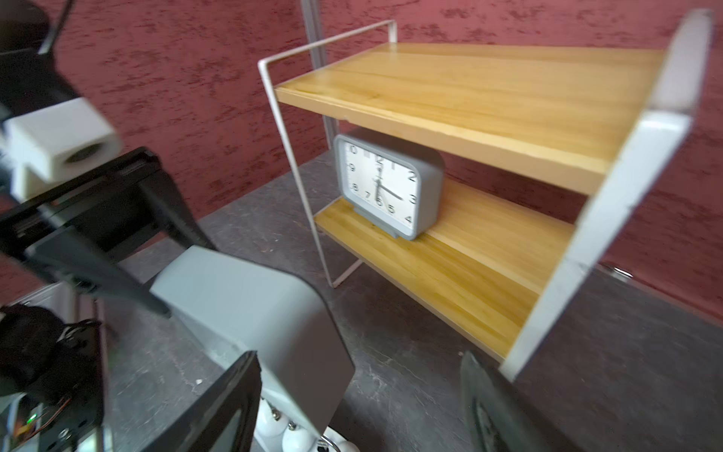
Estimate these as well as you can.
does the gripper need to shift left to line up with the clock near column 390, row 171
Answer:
No.
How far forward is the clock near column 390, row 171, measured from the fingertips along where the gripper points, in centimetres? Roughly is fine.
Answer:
About 23 cm.
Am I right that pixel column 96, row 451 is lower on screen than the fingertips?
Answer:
Yes.
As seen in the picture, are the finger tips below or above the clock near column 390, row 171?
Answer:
Below.
